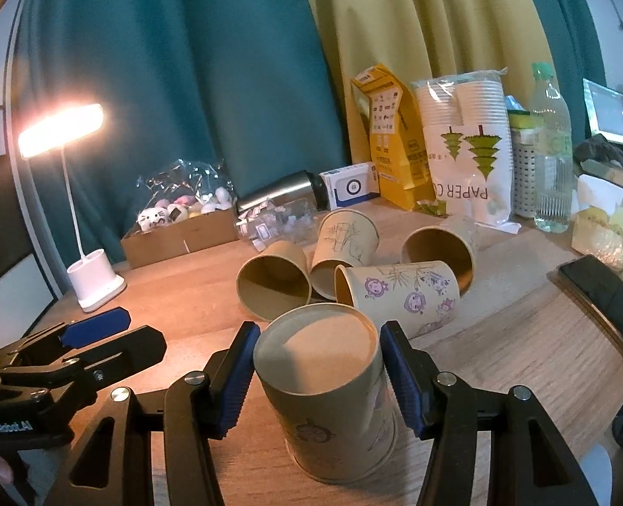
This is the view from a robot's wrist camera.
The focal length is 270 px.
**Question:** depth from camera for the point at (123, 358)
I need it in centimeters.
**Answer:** about 8.8 cm

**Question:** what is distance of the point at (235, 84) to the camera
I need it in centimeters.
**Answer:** about 42.8 cm

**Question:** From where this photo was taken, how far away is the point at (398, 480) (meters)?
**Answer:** about 0.100 m

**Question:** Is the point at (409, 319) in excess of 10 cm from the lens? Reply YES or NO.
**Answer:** YES

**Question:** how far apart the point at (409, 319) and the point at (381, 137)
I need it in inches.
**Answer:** about 15.4 in

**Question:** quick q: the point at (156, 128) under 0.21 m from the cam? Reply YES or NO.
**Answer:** NO

